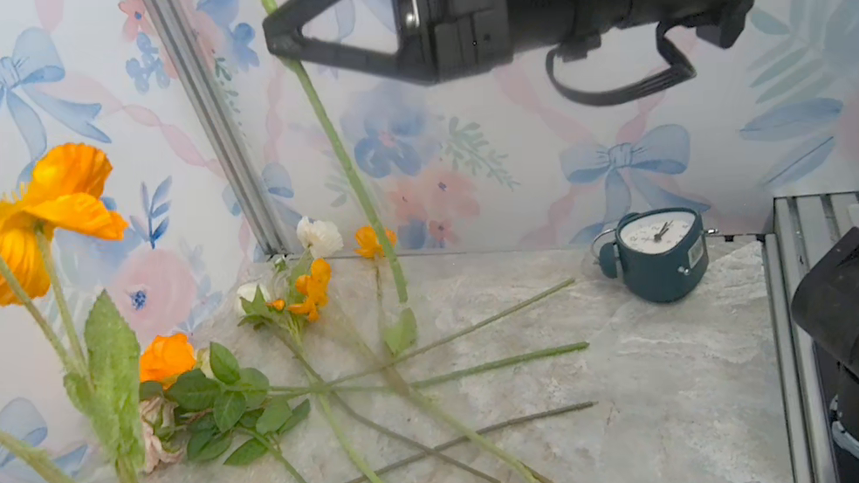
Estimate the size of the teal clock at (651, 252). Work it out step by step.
Physical span ≈ 9.0 cm
Edge pixels: (646, 213), (658, 303)
Span in the image = sqrt((658 - 646)^2 + (303 - 213)^2) = 91 px
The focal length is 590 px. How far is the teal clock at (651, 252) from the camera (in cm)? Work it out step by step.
Distance = focal length * physical span / span in the image = 590 * 9.0 / 91 = 58.4 cm
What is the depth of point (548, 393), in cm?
54.8
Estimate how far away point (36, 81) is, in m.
0.688
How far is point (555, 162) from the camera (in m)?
0.731
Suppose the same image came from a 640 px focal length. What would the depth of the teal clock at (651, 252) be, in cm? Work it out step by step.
Distance = focal length * physical span / span in the image = 640 * 9.0 / 91 = 63.3 cm
